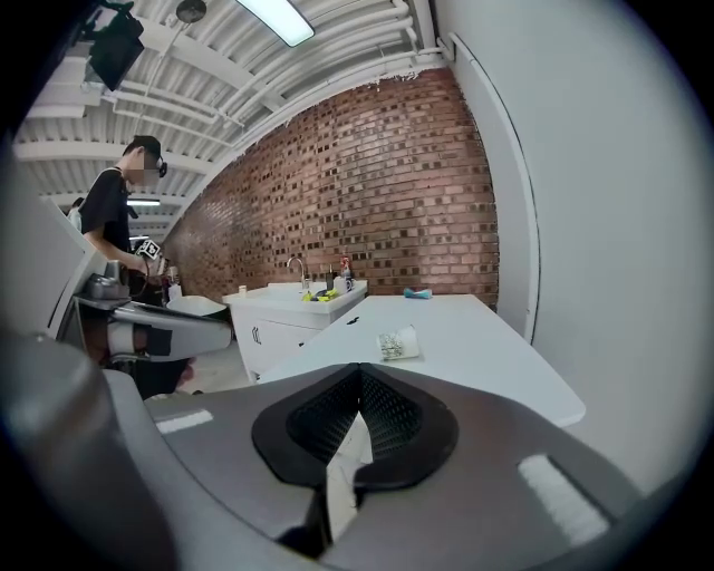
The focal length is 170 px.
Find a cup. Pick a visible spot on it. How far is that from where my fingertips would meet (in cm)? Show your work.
Where the fingertips would meet: pixel (349, 362), depth: about 10.7 cm
Cup: pixel (399, 344), depth: about 32.2 cm
Ahead = object depth - fingertip depth = 32.2 - 10.7 = 21.5 cm
Right of the fingertips: about 8.8 cm
Down from the fingertips: about 6.8 cm
Total distance = sqrt(ahead^2 + right^2 + down^2) = sqrt(21.5^2 + 8.8^2 + 6.8^2) = 24.2 cm
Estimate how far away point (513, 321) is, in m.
0.629
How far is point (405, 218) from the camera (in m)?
0.981
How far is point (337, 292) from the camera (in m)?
0.868
